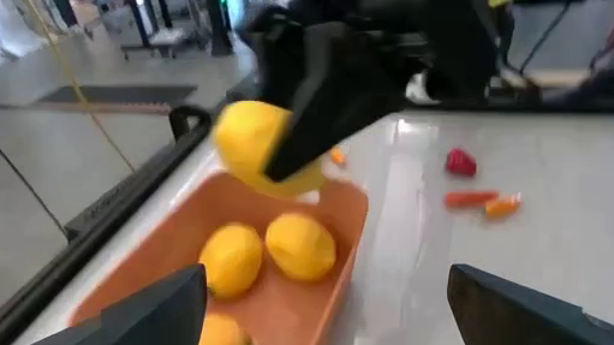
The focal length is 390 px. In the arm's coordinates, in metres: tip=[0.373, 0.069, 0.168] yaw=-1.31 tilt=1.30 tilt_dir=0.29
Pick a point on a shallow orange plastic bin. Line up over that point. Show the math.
Shallow orange plastic bin: pixel (284, 311)
Spot straight below the gripper: below the picture
Offset right in the picture ≈ -0.038 m
Offset up in the picture ≈ 0.136 m
Picture right, in the arm's axes = (cos(yaw), sin(yaw)) = (cos(-1.31), sin(-1.31)) = (0.258, -0.966)
Picture up, in the arm's axes = (-sin(yaw), cos(yaw)) = (0.966, 0.258)
Move = offset right × picture right + offset up × picture up = -0.038 × (0.258, -0.966) + 0.136 × (0.966, 0.258) = (0.122, 0.072) m
New position = tip + move = (0.373, 0.069) + (0.122, 0.072) = (0.495, 0.141) m
Distance to move = √(0.122² + 0.072²) = 0.142 m
Lined up before the move (within 0.02 m)? 0.142 ≥ 0.02, so no
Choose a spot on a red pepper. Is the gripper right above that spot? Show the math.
Red pepper: pixel (459, 161)
Spot straight below the gripper: below the picture
Offset right in the picture ≈ 0.157 m
Offset up in the picture ≈ 0.314 m
Picture right, in the arm's axes = (cos(yaw), sin(yaw)) = (cos(-1.31), sin(-1.31)) = (0.258, -0.966)
Picture up, in the arm's axes = (-sin(yaw), cos(yaw)) = (0.966, 0.258)
Move = offset right × picture right + offset up × picture up = 0.157 × (0.258, -0.966) + 0.314 × (0.966, 0.258) = (0.344, -0.071) m
New position = tip + move = (0.373, 0.069) + (0.344, -0.071) = (0.717, -0.002) m
Distance to move = √(0.344² + (-0.071)²) = 0.351 m
Lined up (within 0.02 m)? 0.351 ≥ 0.02, so no
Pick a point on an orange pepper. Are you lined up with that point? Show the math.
Orange pepper: pixel (500, 208)
Spot straight below the gripper: below the picture
Offset right in the picture ≈ 0.173 m
Offset up in the picture ≈ 0.235 m
Picture right, in the arm's axes = (cos(yaw), sin(yaw)) = (cos(-1.31), sin(-1.31)) = (0.258, -0.966)
Picture up, in the arm's axes = (-sin(yaw), cos(yaw)) = (0.966, 0.258)
Move = offset right × picture right + offset up × picture up = 0.173 × (0.258, -0.966) + 0.235 × (0.966, 0.258) = (0.272, -0.106) m
New position = tip + move = (0.373, 0.069) + (0.272, -0.106) = (0.645, -0.037) m
Distance to move = √(0.272² + (-0.106)²) = 0.292 m
Lined up (within 0.02 m)? 0.292 ≥ 0.02, so no
